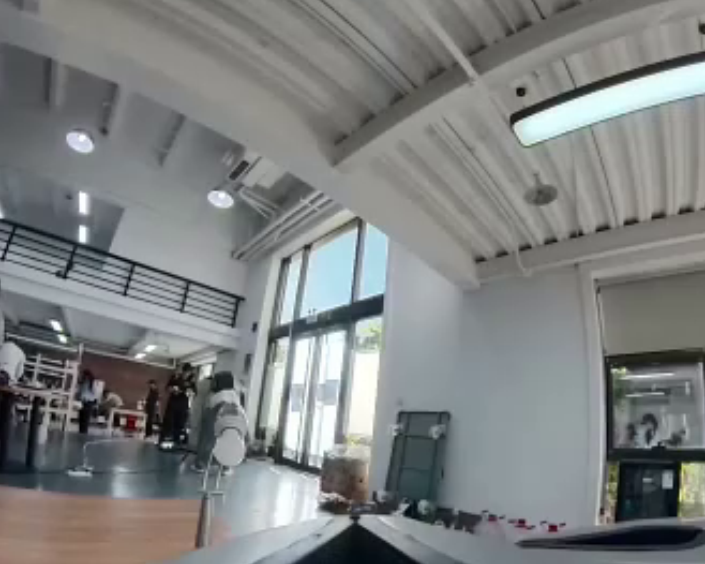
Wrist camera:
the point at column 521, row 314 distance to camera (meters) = 2.89
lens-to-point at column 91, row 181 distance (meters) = 5.91
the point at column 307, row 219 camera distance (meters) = 6.48
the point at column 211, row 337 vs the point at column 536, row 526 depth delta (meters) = 4.83
